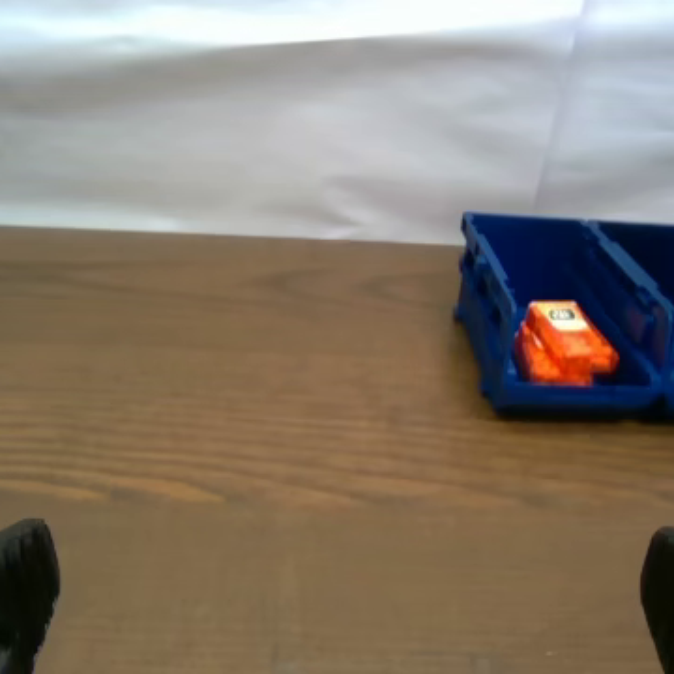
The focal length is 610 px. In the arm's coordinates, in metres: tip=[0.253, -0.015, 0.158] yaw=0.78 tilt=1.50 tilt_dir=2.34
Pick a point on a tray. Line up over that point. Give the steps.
Tray: at (575, 382)
Going straight down, the gripper lands: below the picture
Error right in the picture ≈ 0.144 m
Error up in the picture ≈ 0.257 m
Picture right, in the arm's axes = (cos(yaw), sin(yaw)) = (cos(0.78), sin(0.78)) = (0.711, 0.703)
Picture up, in the arm's axes = (-sin(yaw), cos(yaw)) = (-0.703, 0.711)
Move = error right × picture right + error up × picture up = 0.144 × (0.711, 0.703) + 0.257 × (-0.703, 0.711) = (-0.078, 0.284) m
New position = tip + move = (0.253, -0.015) + (-0.078, 0.284) = (0.175, 0.269) m
Length of the move = √((-0.078)² + 0.284²) = 0.295 m
Lined up already (within 0.02 m)? 0.295 ≥ 0.02, so no
